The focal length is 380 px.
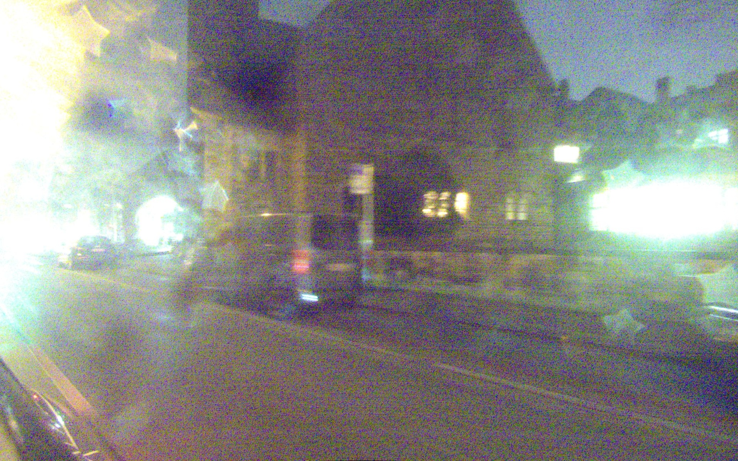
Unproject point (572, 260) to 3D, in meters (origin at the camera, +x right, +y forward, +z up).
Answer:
(3.87, 7.12, -0.57)

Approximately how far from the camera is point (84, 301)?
349 inches

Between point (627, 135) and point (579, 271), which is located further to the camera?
point (627, 135)

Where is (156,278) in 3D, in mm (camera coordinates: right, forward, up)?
(-7497, 13887, -1734)

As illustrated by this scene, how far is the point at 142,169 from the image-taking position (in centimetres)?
3816

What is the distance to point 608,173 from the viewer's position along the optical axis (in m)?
24.1

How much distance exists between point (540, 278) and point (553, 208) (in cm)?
1877

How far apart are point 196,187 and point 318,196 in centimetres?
2596

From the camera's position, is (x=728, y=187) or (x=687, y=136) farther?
(x=687, y=136)

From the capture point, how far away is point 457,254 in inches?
336

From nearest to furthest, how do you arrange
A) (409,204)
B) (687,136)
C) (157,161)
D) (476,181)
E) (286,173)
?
(409,204)
(286,173)
(476,181)
(687,136)
(157,161)

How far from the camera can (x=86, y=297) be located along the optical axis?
9.49 metres

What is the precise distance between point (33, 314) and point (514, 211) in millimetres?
22562

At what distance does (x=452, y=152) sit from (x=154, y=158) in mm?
32429

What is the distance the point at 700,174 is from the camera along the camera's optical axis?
830 inches

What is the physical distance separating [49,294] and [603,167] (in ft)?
98.2

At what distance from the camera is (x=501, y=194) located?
2264 cm

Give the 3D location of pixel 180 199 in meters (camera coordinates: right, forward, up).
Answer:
(-18.44, 38.57, 2.87)

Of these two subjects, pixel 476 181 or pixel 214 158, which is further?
pixel 214 158

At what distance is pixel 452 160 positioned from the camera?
2131cm

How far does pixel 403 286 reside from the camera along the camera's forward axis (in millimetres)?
9532

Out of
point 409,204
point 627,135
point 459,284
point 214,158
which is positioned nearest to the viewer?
point 459,284

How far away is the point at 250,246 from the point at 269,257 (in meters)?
0.69
